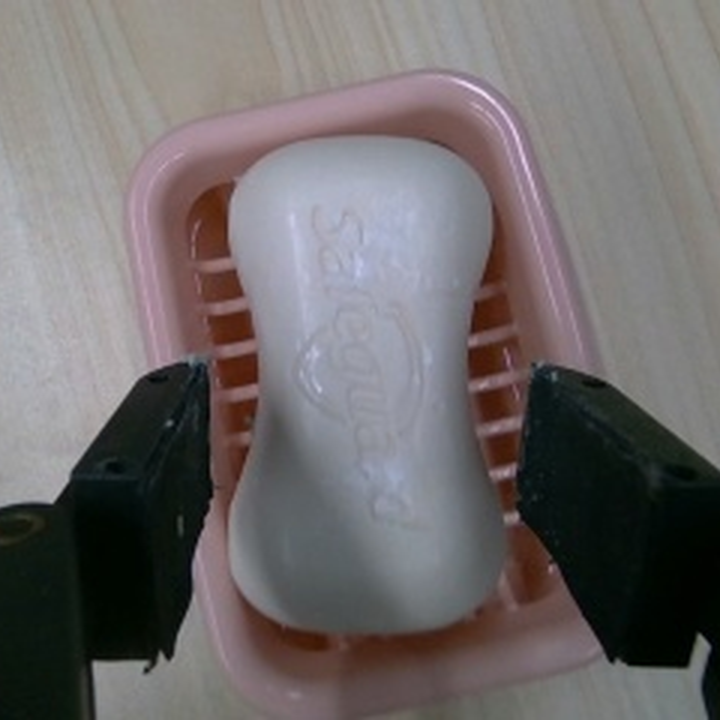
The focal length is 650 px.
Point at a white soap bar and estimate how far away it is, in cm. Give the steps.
Pixel: (367, 553)
Edge pixels: (363, 139), (368, 631)
Size in the image = √((368 - 363)² + (631 - 139)²) = 492 px
Physical size ≈ 8.5 cm
Distance = focal length · physical size / size in the image = 650 · 8.5 / 492 = 11.2 cm
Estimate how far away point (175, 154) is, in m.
0.129
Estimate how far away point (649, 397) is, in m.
0.155
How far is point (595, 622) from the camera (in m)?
0.078
